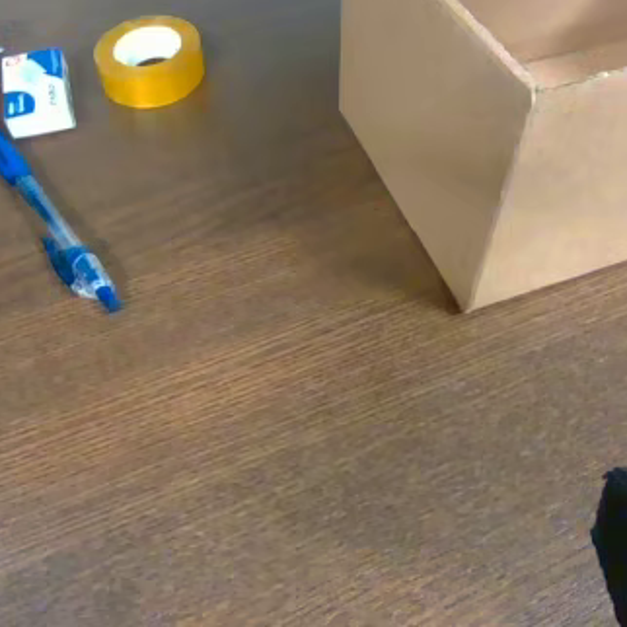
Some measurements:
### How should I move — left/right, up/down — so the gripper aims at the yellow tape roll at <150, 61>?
The offset is 7.4 cm left and 3.0 cm up.

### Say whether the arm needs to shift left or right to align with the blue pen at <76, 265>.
Left, as far as I can tell.

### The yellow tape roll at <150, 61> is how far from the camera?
About 32.0 cm from the camera.

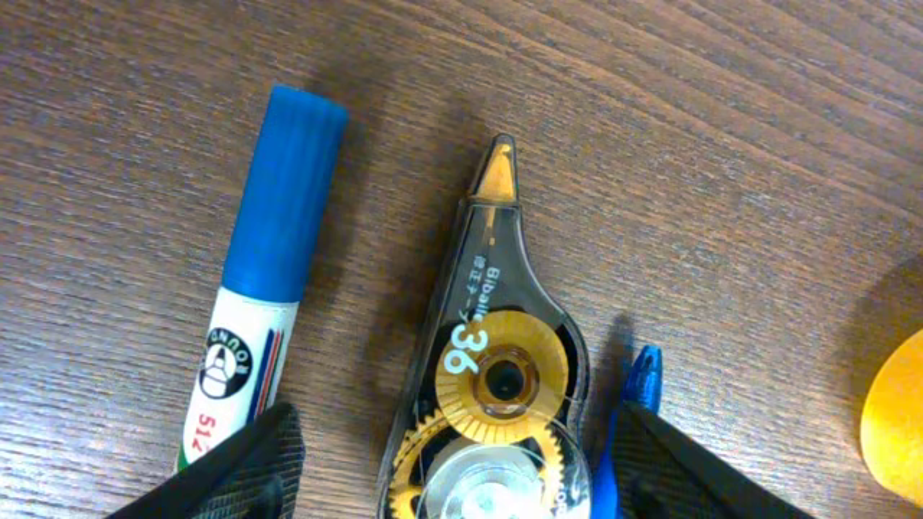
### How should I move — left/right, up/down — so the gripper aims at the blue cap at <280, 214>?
The offset is 3.2 cm left and 4.2 cm up.

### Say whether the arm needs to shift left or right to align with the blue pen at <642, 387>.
Right, as far as I can tell.

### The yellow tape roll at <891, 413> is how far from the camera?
About 12.4 cm from the camera.

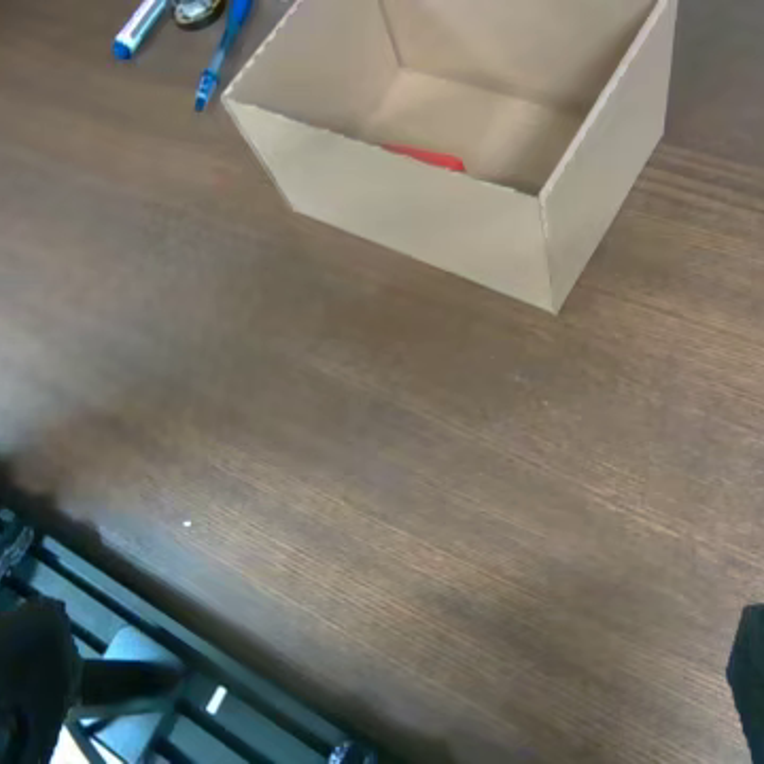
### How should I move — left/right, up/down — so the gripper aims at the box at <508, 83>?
The offset is 6.3 cm right and 6.1 cm up.

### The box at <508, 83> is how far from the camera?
About 43.8 cm from the camera.

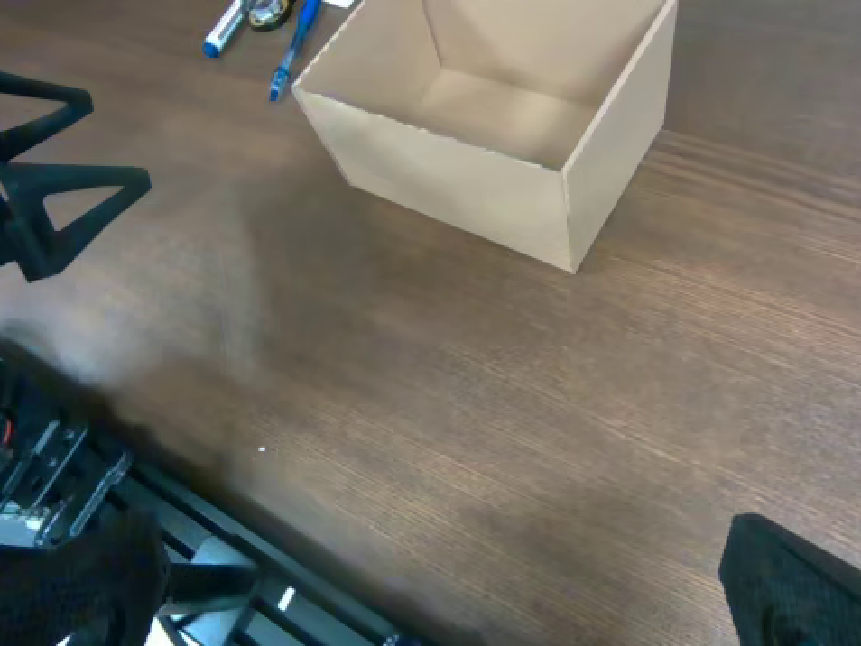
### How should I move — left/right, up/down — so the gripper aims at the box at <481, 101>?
The offset is 2.4 cm right and 3.8 cm up.

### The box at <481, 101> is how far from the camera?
About 46.1 cm from the camera.

